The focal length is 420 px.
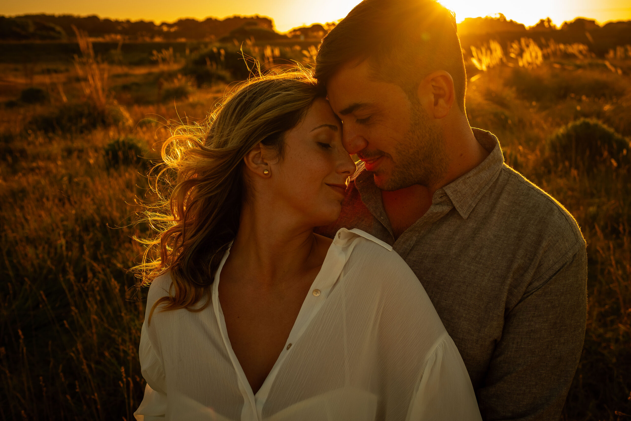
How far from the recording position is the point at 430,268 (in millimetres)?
2137

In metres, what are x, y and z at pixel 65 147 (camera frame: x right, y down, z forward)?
(-4.19, -1.06, 7.05)

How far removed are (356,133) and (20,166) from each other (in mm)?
6216

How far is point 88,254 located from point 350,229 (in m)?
3.04

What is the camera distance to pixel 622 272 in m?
3.39

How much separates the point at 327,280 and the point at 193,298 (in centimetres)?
68

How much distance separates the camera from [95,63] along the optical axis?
8938mm

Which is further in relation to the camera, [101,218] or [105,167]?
[105,167]

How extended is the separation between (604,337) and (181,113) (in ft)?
26.9

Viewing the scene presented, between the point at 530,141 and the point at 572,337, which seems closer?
the point at 572,337

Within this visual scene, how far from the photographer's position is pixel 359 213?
2688 millimetres

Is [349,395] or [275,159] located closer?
[349,395]

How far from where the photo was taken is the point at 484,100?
353 inches

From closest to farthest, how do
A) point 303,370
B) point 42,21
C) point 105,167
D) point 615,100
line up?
1. point 303,370
2. point 105,167
3. point 615,100
4. point 42,21

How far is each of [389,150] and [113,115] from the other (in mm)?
7958

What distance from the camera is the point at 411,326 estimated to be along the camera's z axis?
1.74 meters

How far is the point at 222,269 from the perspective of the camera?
2.25 m

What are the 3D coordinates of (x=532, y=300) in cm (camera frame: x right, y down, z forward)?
(98, 41, 191)

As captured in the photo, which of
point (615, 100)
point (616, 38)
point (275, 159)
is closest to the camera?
point (275, 159)

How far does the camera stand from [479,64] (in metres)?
10.2

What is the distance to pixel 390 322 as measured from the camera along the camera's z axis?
1.77 m

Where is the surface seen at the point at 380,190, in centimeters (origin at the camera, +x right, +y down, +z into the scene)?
(41, -13, 266)

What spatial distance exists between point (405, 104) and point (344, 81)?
1.18ft
